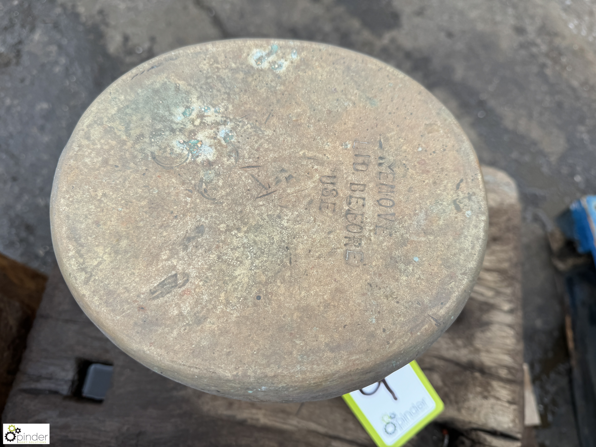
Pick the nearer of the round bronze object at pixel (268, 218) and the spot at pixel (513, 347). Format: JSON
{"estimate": "round bronze object at pixel (268, 218)"}
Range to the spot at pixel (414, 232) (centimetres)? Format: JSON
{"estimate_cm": 26.5}
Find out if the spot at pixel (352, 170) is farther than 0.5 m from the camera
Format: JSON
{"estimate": false}
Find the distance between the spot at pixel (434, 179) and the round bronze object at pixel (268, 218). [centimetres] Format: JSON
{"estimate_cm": 10.3}
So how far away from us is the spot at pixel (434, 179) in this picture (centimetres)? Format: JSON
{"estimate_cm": 27.6}
